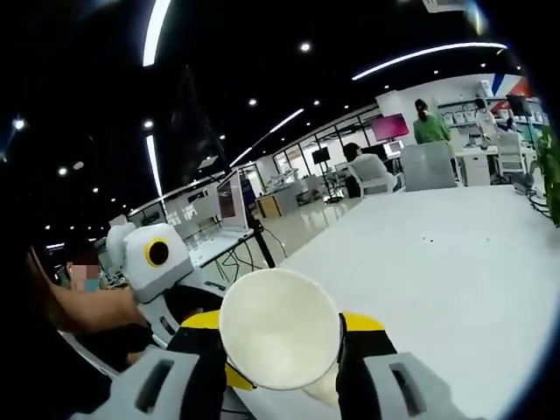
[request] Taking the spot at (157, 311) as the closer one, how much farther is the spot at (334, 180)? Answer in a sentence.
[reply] It's 4.77 m deeper.
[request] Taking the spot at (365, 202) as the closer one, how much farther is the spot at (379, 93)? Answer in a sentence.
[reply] It's 2.30 m deeper.
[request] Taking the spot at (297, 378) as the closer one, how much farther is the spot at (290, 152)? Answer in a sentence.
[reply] It's 5.23 m deeper.
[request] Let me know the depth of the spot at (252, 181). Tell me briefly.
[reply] 5.43 m from the camera.
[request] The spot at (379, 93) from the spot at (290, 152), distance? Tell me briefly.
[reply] Around 3.21 m.
